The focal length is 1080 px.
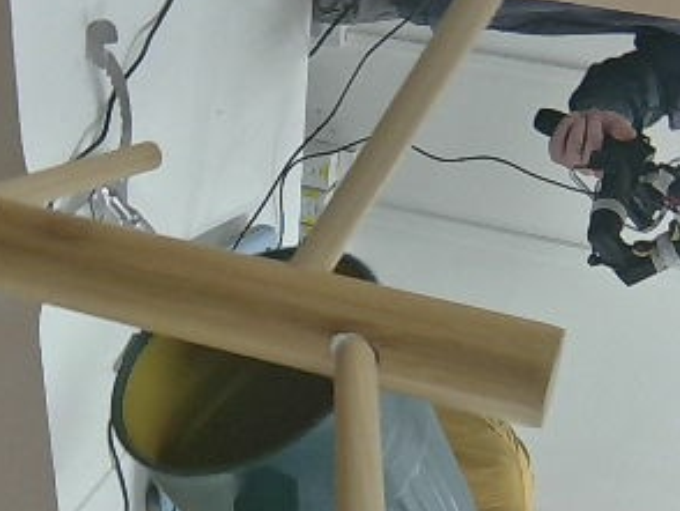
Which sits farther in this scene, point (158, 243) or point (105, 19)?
point (105, 19)

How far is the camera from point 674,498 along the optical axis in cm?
270.7

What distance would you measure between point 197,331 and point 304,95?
99.3cm

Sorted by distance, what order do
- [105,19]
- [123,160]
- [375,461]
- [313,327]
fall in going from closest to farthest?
[375,461]
[313,327]
[123,160]
[105,19]

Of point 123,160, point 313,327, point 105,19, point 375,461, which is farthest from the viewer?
point 105,19

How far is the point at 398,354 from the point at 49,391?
0.628 m

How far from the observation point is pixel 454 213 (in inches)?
103.93

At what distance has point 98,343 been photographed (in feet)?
2.895

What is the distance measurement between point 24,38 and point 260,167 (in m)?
0.470

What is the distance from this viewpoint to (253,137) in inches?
43.90

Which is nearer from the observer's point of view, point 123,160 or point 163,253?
point 163,253

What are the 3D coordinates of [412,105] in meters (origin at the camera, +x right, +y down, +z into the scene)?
(0.018, -0.036, 0.264)

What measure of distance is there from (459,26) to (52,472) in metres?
0.459

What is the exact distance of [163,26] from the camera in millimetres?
877

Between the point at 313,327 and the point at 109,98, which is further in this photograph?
the point at 109,98

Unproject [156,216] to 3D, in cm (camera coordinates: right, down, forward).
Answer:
(-16.1, -3.4, 94.3)

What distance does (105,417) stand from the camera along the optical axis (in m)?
0.917

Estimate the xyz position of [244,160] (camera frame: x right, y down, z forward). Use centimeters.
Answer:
(-9.9, -9.7, 110.8)

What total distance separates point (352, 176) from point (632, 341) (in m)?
2.445

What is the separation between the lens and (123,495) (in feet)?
3.228

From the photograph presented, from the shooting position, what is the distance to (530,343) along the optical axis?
0.240 meters

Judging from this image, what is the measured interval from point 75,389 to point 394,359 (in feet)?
2.157

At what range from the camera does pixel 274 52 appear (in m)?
1.120
